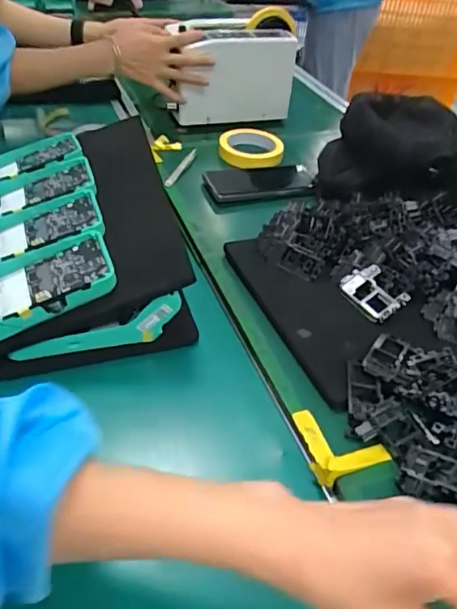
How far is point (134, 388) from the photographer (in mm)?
494

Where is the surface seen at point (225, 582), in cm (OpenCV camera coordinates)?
(-0.2, 20.2, 37.4)

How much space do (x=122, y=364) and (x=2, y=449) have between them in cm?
22.7

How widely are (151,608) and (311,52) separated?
80.44 inches

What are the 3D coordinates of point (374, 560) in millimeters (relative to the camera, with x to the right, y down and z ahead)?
(74, 130, 263)

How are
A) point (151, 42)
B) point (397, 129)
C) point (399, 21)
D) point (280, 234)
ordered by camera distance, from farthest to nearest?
point (399, 21) → point (151, 42) → point (397, 129) → point (280, 234)

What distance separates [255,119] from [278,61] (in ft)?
0.355

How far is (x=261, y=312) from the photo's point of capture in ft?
1.806

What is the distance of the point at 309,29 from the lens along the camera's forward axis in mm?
1913

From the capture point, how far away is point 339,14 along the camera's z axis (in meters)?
1.866

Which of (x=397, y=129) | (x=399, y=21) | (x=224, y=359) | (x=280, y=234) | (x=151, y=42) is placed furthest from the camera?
(x=399, y=21)

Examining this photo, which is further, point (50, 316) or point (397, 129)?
point (397, 129)

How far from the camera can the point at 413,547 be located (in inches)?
10.42

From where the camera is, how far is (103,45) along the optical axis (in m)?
0.792

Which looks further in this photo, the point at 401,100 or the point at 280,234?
the point at 401,100

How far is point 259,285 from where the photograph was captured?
57.7 centimetres

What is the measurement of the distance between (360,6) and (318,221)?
5.188 feet

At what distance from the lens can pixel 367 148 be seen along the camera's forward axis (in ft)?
2.492

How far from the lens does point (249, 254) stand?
1.994 ft

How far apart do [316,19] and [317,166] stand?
136.6 cm

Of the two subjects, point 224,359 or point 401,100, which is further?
point 401,100

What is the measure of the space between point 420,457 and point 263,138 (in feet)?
1.956

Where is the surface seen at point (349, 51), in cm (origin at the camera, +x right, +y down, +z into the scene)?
(46.3, -96.9, 196.9)
